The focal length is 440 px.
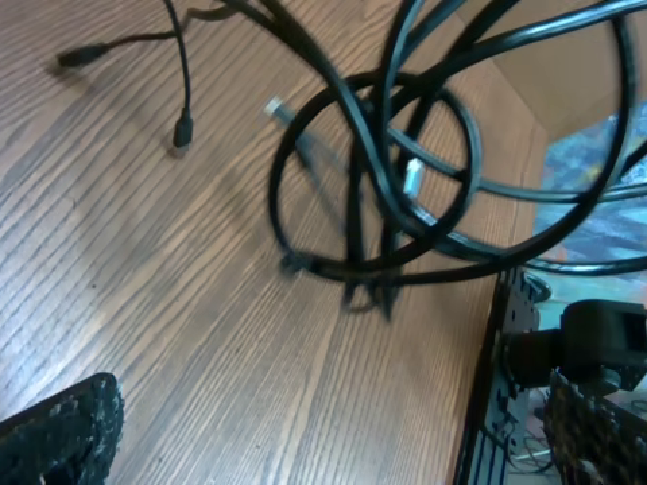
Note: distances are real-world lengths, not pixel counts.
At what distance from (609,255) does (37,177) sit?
1119 millimetres

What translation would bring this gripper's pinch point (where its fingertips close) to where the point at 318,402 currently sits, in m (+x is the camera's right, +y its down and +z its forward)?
(-0.006, 0.104, 0.282)

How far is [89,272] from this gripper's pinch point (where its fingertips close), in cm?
26.4

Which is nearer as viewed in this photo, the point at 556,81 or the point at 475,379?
the point at 475,379

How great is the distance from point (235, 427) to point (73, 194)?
0.671ft

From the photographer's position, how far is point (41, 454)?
0.072 m

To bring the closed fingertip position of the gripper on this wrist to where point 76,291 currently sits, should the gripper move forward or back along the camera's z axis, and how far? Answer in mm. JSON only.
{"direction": "forward", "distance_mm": 200}

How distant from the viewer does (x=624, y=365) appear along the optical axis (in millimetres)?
387

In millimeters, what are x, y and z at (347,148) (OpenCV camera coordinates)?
(27, -106, 496)

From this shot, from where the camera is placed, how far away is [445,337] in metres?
0.499

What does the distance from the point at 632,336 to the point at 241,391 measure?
1.188 ft

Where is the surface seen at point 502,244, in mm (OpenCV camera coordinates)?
(262, 3, 632)

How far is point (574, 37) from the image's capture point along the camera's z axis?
28.80 inches

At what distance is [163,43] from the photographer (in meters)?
0.394

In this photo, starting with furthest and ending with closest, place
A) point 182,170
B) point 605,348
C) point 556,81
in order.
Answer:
point 556,81 → point 605,348 → point 182,170

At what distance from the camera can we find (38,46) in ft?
1.080

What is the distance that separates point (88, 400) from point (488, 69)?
85.4 cm

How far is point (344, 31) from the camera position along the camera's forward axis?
56.1cm

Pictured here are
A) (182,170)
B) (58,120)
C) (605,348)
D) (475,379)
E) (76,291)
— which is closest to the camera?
(76,291)

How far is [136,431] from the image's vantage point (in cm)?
29.1

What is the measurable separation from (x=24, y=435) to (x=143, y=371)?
256 mm

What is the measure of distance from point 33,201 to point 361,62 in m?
0.415

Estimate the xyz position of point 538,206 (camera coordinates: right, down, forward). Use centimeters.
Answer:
(37.2, -6.2, 74.2)

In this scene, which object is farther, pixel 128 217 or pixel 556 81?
pixel 556 81

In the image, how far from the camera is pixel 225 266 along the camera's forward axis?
0.365 m

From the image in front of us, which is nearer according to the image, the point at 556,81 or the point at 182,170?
the point at 182,170

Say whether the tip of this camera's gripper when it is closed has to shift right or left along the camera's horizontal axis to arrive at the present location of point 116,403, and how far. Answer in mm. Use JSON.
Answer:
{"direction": "left", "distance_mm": 47}
